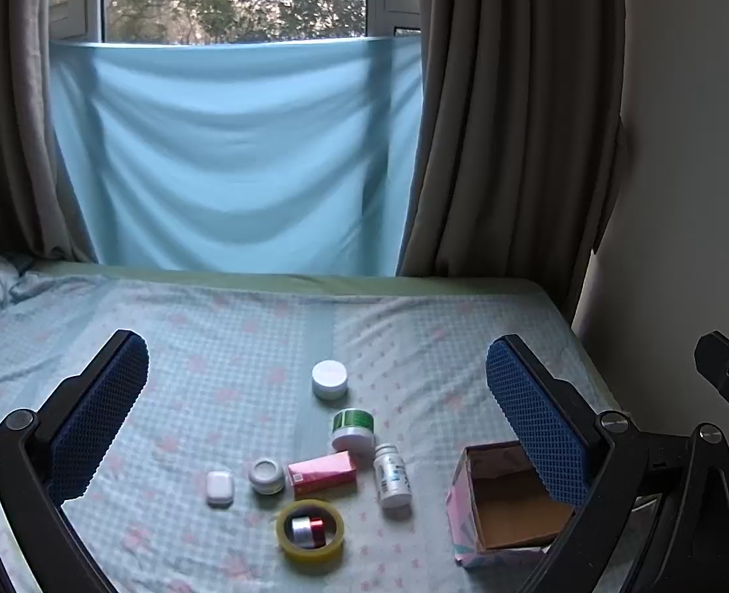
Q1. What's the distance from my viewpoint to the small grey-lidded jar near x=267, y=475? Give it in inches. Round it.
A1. 22 inches

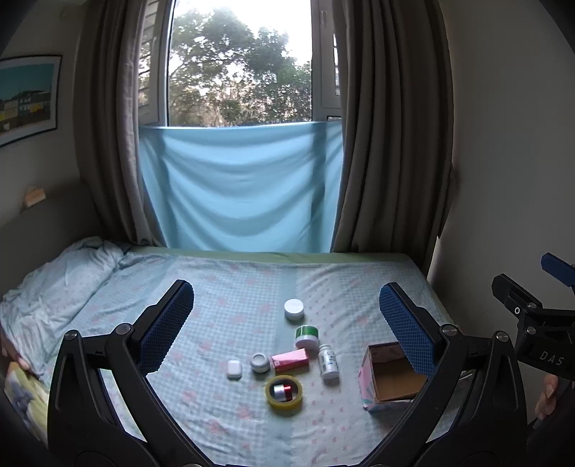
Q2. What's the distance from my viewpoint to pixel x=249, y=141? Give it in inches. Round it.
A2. 43 inches

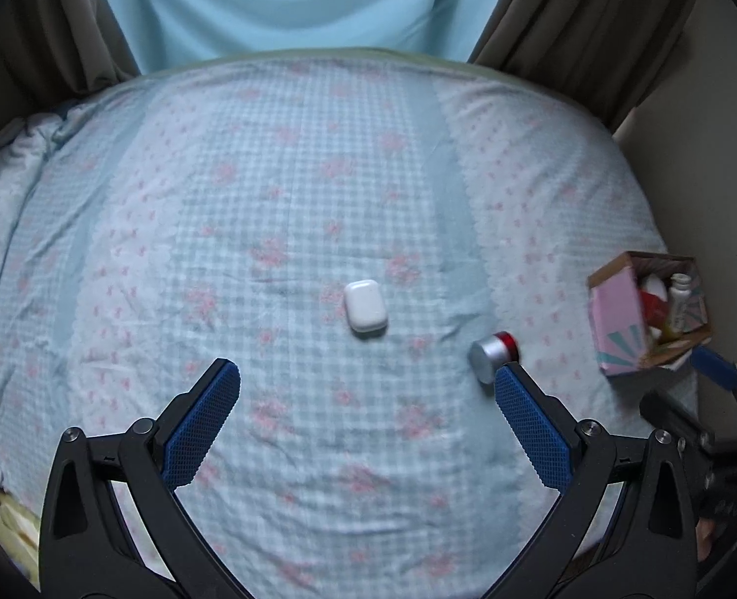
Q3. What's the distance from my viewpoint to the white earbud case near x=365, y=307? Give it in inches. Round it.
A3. 13 inches

